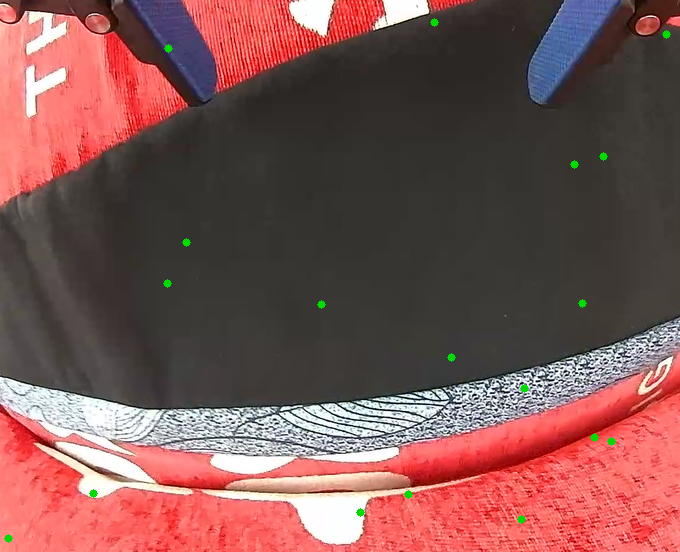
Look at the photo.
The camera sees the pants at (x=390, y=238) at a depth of 17 cm.
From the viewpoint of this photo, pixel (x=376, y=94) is 15 cm away.
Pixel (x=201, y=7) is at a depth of 13 cm.
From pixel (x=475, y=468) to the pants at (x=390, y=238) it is 18 cm.
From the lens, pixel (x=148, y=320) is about 19 cm away.
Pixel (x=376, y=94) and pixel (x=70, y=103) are 16 cm apart.
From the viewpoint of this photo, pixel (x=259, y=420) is 22 cm away.
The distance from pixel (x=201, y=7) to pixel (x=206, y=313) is 15 cm.
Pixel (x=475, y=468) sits 23 cm from the camera.
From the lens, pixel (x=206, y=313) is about 19 cm away.
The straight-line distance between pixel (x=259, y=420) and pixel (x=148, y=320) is 9 cm.
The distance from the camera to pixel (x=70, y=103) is 15 cm.
